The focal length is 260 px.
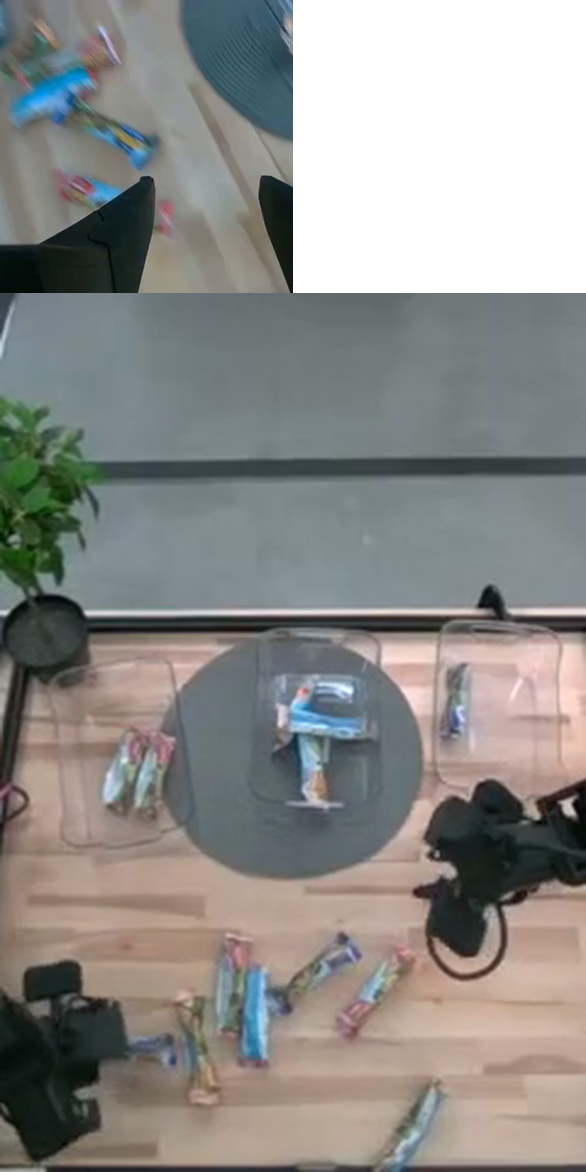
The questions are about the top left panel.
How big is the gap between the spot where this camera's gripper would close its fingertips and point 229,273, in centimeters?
18.3

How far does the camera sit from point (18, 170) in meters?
0.348

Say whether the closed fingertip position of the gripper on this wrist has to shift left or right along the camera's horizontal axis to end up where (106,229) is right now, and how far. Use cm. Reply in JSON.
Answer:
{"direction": "left", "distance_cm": 3.7}

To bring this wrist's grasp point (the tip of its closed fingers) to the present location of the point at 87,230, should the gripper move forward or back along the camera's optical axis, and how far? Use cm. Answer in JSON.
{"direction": "back", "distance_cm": 4.0}

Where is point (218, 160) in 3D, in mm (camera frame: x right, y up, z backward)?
(77, -15, -273)

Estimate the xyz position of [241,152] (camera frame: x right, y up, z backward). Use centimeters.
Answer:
(10.1, -0.6, -26.7)

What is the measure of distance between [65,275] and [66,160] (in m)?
0.297

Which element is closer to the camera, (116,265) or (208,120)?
(116,265)

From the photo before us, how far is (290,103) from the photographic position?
260 mm

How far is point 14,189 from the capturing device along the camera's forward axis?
34.3cm

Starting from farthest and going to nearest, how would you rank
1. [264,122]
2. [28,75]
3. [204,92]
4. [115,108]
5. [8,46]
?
[8,46] > [28,75] > [115,108] > [204,92] > [264,122]

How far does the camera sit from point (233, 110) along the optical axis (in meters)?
0.280

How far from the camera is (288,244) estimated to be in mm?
77

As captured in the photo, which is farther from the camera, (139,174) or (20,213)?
(20,213)

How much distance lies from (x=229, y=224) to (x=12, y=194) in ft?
0.837

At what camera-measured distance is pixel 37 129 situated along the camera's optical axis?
35.3 centimetres

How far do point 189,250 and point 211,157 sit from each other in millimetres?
97

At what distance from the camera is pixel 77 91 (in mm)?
320

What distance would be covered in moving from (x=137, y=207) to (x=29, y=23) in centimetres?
40.9

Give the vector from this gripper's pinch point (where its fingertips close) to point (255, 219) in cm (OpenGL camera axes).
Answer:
(8.0, -5.4, -14.3)

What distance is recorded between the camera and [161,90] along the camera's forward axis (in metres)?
0.312

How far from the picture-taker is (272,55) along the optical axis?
10.94 inches

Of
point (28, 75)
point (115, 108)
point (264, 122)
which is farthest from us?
point (28, 75)

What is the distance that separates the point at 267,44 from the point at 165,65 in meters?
0.120

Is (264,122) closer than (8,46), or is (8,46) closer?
(264,122)

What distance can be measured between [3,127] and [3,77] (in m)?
0.073

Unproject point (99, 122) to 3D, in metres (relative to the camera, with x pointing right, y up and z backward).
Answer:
(-0.049, 0.026, -0.299)
